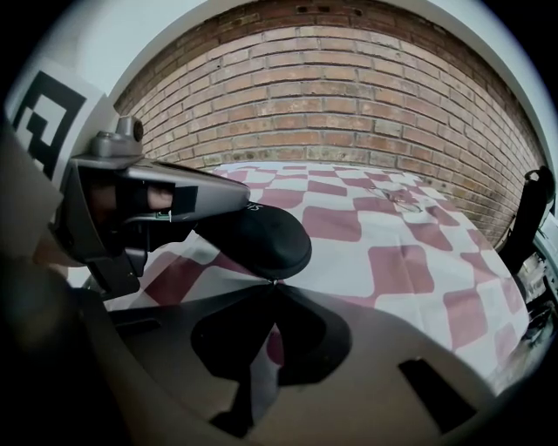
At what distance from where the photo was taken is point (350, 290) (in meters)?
0.108

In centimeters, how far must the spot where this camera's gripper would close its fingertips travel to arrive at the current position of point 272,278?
0.9

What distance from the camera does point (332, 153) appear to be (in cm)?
44.3

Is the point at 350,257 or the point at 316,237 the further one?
the point at 316,237

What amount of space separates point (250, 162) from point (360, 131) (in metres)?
0.443

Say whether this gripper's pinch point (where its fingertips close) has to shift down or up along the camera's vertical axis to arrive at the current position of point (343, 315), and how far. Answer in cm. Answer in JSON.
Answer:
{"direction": "down", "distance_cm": 2.7}

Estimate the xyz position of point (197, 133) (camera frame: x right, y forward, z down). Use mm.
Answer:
(-380, 486, -405)

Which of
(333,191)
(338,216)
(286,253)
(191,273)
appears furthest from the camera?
(333,191)

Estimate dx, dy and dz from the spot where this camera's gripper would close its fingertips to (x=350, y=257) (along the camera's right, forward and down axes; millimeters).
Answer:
(88, 31, -11)

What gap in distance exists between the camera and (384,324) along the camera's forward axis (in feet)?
0.251

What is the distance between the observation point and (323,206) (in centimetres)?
21.8

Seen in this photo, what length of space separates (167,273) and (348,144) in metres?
0.590

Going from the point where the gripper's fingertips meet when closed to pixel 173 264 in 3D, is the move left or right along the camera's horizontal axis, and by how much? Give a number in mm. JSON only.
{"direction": "left", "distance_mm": 131}

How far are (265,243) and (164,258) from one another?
0.520 ft

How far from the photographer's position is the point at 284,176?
1.167 feet

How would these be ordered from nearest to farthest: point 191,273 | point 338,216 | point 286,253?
point 286,253 < point 191,273 < point 338,216

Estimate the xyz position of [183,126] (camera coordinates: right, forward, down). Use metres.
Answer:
(-0.464, 0.471, -0.456)

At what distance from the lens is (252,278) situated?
0.421ft

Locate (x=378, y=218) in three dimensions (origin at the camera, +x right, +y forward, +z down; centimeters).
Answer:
(15.6, 17.9, -0.4)

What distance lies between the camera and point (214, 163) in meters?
0.564

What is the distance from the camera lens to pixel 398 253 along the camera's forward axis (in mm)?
129

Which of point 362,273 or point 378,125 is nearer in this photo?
point 362,273

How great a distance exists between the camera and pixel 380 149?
0.384 meters

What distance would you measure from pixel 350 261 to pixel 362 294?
0.039 m

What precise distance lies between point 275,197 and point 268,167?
252mm

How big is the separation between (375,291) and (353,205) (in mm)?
155

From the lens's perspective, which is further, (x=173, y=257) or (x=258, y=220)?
(x=173, y=257)
